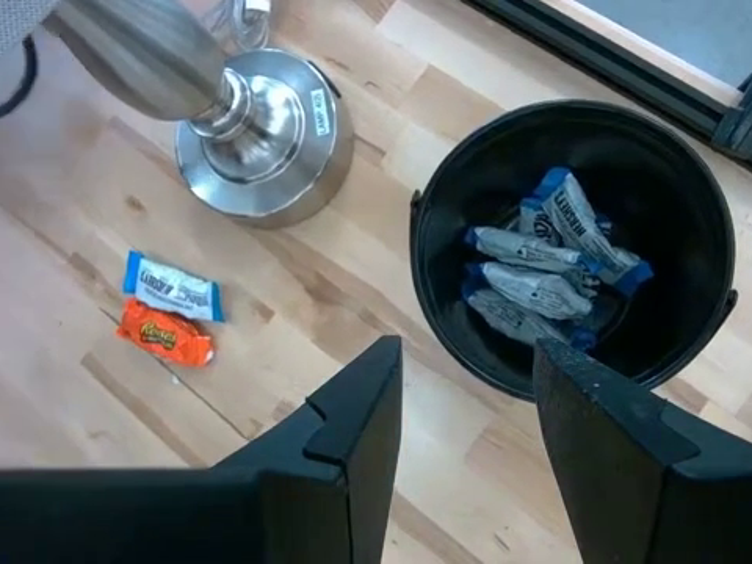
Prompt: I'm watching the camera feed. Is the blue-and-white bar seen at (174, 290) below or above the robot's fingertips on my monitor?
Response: above

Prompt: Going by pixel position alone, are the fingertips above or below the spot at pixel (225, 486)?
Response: above

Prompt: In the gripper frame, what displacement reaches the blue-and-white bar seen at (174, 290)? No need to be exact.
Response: 0.20 metres to the left, 0.09 metres down and 0.25 metres forward

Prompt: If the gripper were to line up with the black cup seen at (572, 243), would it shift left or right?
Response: right

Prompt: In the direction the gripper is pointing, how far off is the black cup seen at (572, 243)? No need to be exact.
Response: 0.21 metres

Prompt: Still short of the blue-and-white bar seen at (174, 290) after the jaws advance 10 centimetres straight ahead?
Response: yep

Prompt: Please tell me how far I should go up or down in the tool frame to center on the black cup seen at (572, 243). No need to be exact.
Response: 0.03 metres down

